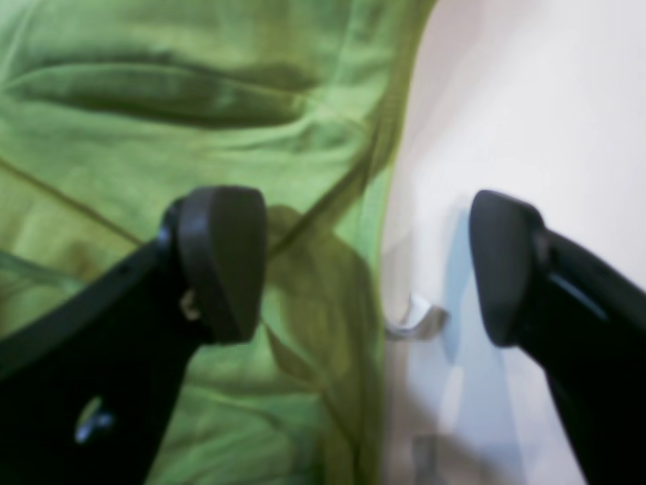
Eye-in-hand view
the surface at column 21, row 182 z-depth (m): 0.112
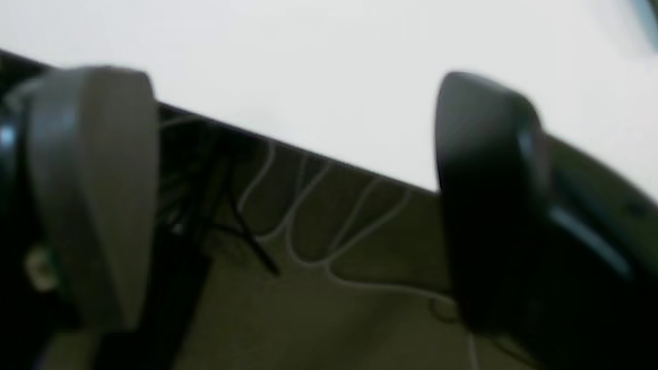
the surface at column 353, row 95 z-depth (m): 0.167
